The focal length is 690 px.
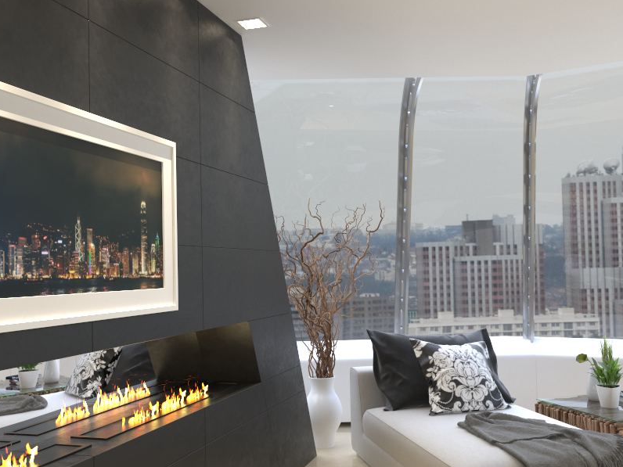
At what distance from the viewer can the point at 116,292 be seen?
2837mm

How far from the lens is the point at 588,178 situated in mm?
6325

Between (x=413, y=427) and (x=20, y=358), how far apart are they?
277 cm

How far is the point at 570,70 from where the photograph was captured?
5.97m

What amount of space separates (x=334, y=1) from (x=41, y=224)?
2099 mm

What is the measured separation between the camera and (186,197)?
3493 mm

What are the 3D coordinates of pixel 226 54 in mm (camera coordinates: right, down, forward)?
(-491, -1036, 4040)

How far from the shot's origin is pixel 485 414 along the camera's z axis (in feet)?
14.4

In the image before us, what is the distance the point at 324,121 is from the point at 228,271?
277 centimetres

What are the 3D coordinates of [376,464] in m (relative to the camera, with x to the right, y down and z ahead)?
(0.46, 1.61, 4.80)

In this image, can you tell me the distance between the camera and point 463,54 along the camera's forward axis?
4.73 m

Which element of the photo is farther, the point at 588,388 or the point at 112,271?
the point at 588,388

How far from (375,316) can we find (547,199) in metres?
1.99

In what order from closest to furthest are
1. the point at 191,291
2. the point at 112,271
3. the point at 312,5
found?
1. the point at 112,271
2. the point at 191,291
3. the point at 312,5

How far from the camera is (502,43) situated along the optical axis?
451cm

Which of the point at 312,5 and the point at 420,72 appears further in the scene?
the point at 420,72

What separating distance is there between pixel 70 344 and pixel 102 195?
61 cm

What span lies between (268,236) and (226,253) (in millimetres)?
691

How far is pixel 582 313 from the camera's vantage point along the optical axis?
665 cm

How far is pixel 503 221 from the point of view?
6.67m

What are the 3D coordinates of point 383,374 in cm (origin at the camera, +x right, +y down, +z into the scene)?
(53, 105, 513)

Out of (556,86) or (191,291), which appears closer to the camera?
(191,291)

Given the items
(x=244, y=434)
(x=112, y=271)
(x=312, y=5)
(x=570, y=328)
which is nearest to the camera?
(x=112, y=271)
